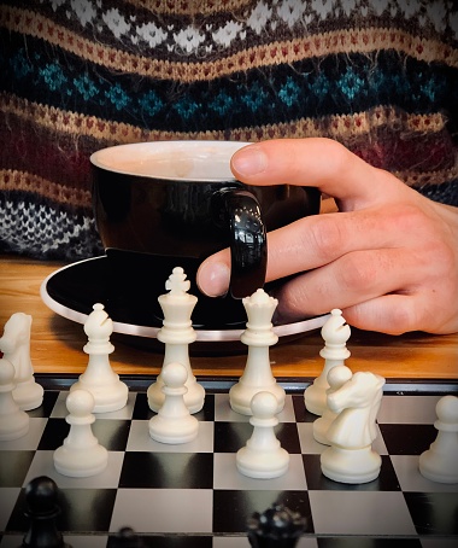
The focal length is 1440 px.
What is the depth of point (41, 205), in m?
0.837
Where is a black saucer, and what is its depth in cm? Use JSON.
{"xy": [135, 314], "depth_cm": 65.4}
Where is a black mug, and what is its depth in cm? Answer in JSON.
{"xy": [185, 222], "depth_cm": 63.2}
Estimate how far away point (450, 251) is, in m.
0.720
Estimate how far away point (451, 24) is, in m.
0.831
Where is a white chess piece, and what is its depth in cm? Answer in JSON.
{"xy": [177, 340], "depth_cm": 61.8}
